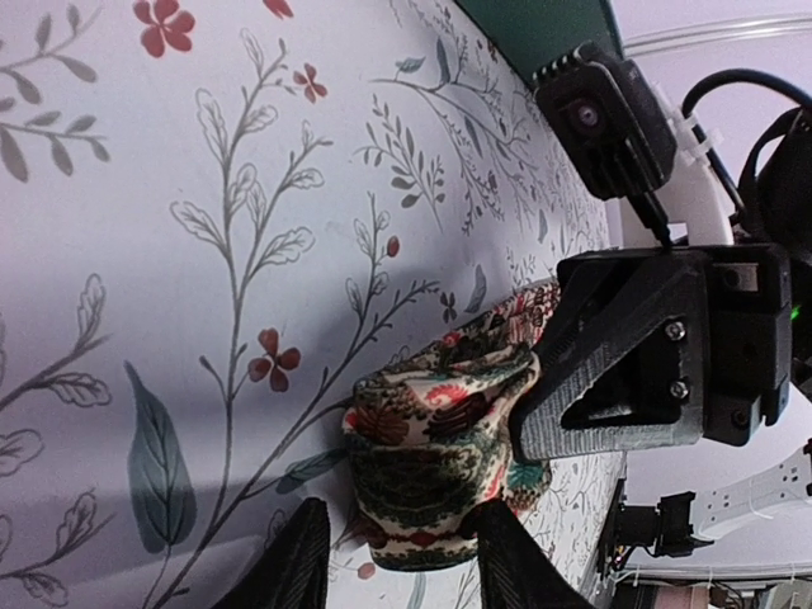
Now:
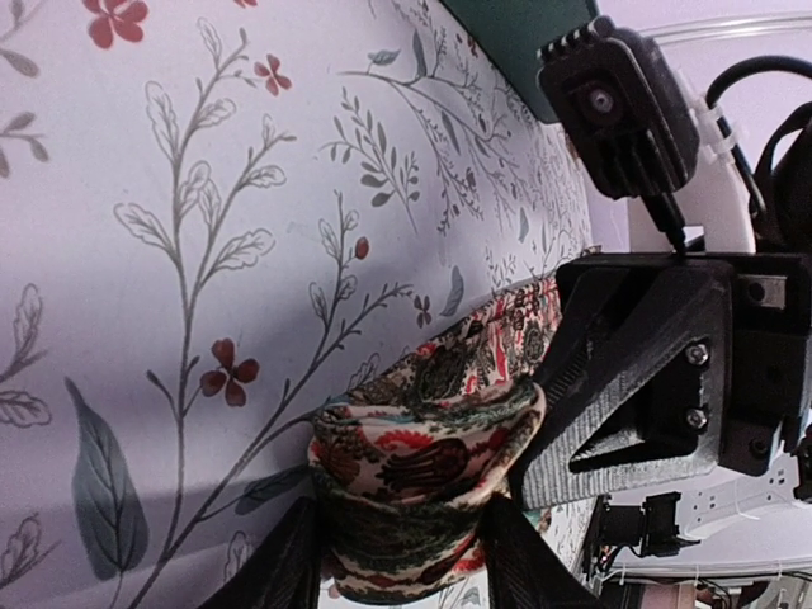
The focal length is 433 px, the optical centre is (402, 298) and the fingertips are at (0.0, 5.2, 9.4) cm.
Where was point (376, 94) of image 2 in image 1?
[403, 100]
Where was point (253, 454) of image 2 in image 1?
[293, 437]
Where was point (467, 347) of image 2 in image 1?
[489, 338]
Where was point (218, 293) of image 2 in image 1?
[264, 286]
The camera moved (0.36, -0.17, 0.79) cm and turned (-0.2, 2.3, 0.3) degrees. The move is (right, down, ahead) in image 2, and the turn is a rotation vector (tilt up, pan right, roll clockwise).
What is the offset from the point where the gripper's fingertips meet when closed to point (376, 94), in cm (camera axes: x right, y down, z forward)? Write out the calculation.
In image 1: (403, 100)
Lens distortion: too large to triangulate
Estimated depth ≈ 14.1 cm
Right of the camera ≈ -0.9 cm
Down from the camera ≈ -7.2 cm
From the fingertips = (right, down, depth) - fingertips = (-0.9, -7.2, 14.1) - (0.0, 5.2, 9.4) = (-0.9, -12.4, 4.7) cm
Between the fingers? no
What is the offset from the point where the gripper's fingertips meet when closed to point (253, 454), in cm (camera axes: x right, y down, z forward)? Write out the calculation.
In image 1: (293, 437)
Lens distortion: too large to triangulate
Estimated depth ≈ 8.5 cm
Right of the camera ≈ -3.2 cm
Down from the camera ≈ 3.4 cm
From the fingertips = (right, down, depth) - fingertips = (-3.2, 3.4, 8.5) - (0.0, 5.2, 9.4) = (-3.2, -1.8, -0.9) cm
Between the fingers? no
